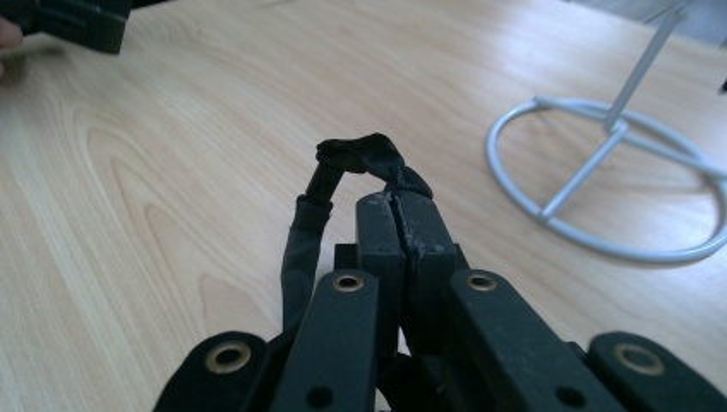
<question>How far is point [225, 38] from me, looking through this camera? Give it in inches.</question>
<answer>Around 13.0 inches.</answer>
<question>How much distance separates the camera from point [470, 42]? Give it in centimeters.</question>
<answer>Around 33.6 centimeters.</answer>
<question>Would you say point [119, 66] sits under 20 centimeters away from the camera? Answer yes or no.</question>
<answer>No.</answer>
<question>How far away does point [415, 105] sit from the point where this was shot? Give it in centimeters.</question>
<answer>Around 26.4 centimeters.</answer>
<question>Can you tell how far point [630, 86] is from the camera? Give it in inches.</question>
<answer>Around 7.4 inches.</answer>
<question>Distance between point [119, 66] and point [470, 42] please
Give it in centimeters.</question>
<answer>Around 29.8 centimeters.</answer>
